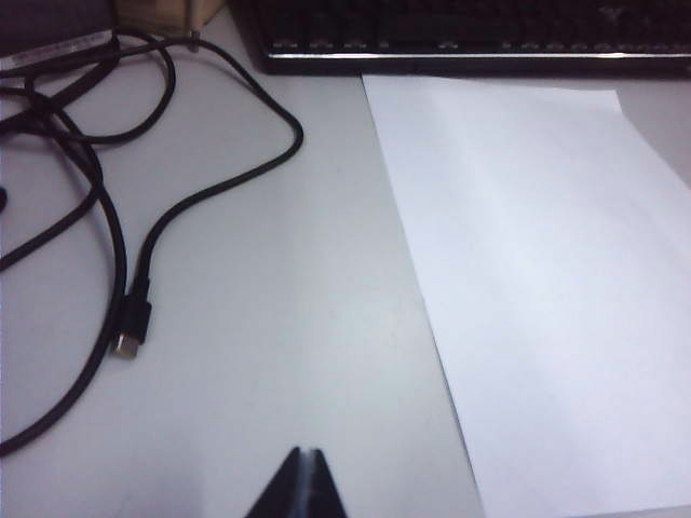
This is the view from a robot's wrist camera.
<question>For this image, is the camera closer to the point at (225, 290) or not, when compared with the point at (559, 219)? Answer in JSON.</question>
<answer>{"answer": true}</answer>
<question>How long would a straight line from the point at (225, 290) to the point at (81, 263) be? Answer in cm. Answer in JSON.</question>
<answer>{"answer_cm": 5.5}</answer>
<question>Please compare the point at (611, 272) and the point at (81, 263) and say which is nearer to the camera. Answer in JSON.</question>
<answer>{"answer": "point at (81, 263)"}</answer>
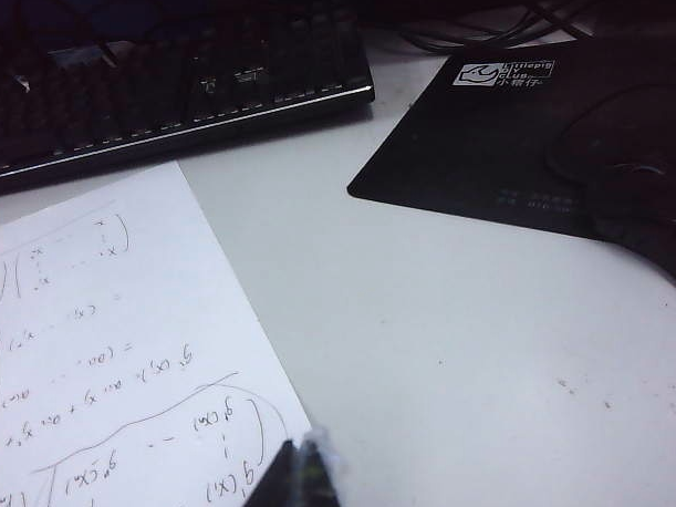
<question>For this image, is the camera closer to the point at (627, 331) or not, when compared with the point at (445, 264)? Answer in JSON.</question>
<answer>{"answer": true}</answer>
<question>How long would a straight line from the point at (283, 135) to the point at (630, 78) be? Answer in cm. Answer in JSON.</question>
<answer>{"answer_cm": 25.4}</answer>
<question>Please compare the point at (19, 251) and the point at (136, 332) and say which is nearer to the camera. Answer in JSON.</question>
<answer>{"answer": "point at (136, 332)"}</answer>
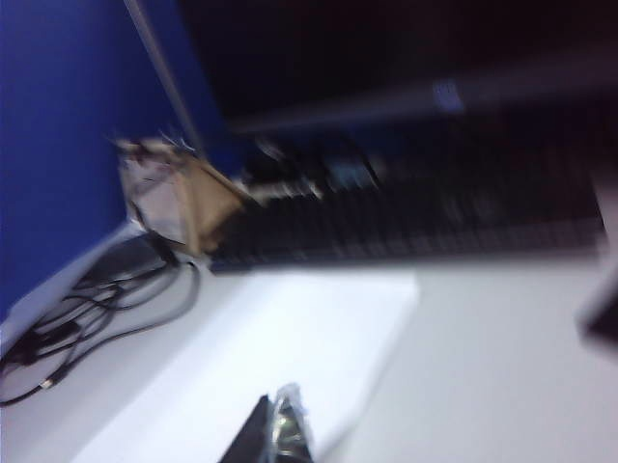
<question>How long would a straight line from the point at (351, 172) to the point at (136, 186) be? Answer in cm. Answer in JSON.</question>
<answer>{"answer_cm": 31.2}</answer>
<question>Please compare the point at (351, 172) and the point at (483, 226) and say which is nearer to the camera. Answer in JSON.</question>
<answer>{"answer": "point at (483, 226)"}</answer>
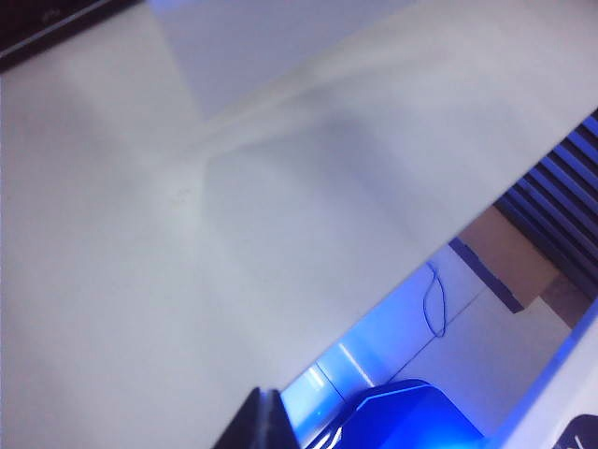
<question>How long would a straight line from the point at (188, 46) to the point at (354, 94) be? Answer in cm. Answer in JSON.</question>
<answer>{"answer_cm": 14.7}</answer>
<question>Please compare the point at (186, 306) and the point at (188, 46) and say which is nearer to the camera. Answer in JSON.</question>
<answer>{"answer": "point at (186, 306)"}</answer>
